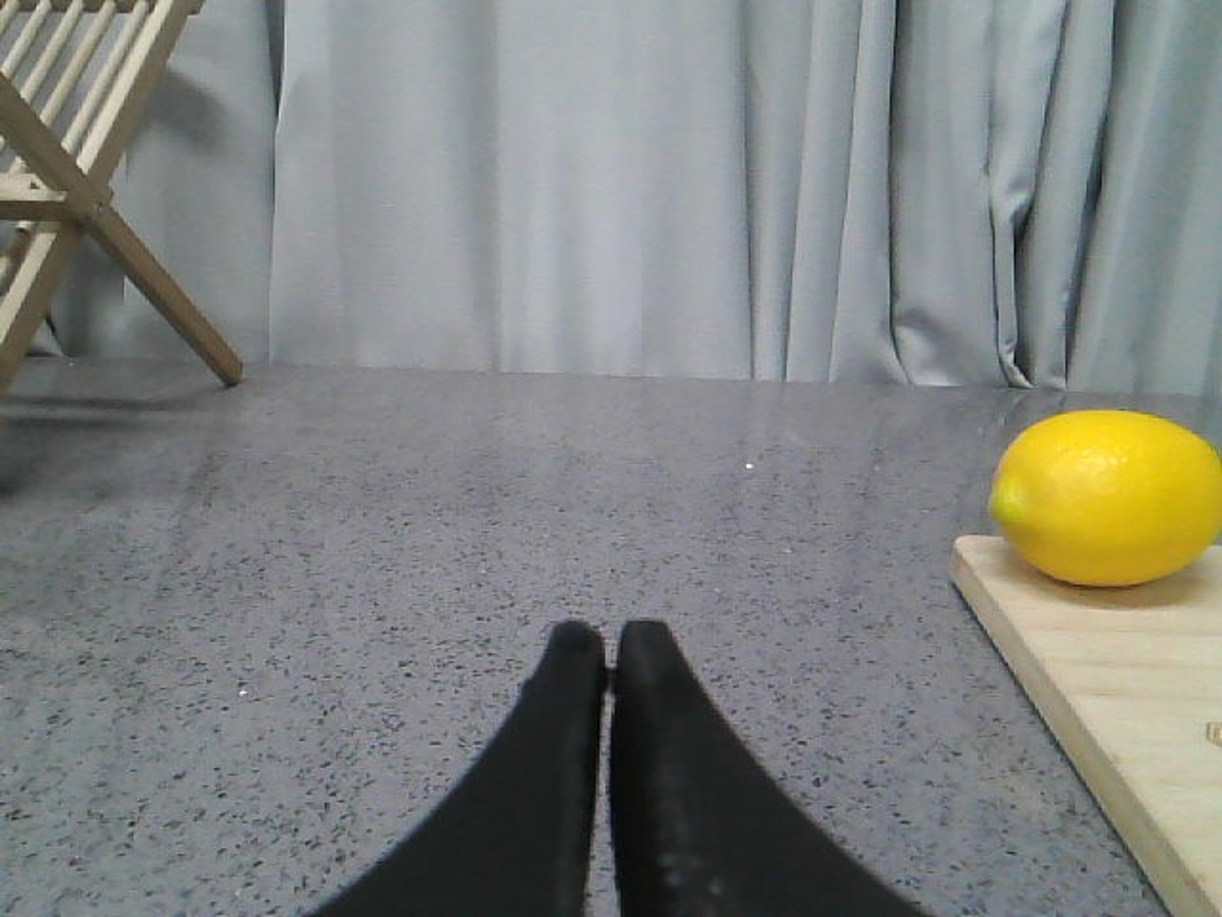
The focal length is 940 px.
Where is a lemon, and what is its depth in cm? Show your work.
Location: (1104, 497)
Endpoints: (1105, 409), (1105, 585)
Span in pixels = 585 - 409 = 176 px
Real span ≈ 6.4 cm
Distance = focal length * real span / span in pixels = 940 * 6.4 / 176 = 34.2 cm
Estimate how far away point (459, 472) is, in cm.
50.6
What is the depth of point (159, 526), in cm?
43.3
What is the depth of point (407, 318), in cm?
71.2
